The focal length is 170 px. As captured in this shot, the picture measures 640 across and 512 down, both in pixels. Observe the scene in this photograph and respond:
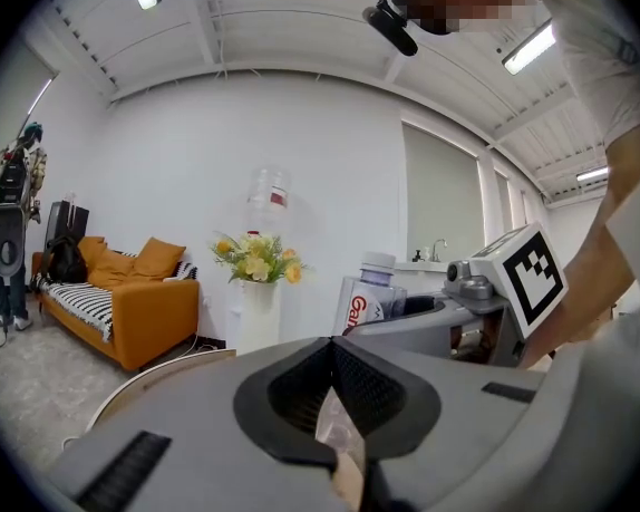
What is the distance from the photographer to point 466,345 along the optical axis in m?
0.10

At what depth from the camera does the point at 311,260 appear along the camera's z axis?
4.127 feet

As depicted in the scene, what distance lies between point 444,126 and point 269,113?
2172mm

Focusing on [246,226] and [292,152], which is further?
[292,152]

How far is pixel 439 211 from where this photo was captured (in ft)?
5.09

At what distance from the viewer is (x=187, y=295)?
1.01m

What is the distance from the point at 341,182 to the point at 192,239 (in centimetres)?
128.8

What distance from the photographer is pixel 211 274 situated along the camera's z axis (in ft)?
3.83

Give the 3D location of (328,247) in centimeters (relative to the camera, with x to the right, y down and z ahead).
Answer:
(6.3, -6.8, 127.7)

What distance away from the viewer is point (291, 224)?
1253mm

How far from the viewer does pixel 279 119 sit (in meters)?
1.28

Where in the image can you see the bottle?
(371, 296)

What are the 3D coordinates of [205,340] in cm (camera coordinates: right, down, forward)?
(-91.0, 67.4, 112.8)

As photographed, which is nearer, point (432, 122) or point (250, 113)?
point (250, 113)

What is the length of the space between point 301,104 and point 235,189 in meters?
1.08

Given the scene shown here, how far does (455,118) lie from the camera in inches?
55.39

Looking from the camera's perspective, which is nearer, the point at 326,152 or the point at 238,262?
the point at 238,262

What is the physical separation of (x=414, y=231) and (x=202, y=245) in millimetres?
1857

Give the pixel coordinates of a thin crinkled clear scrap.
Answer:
[336, 425]
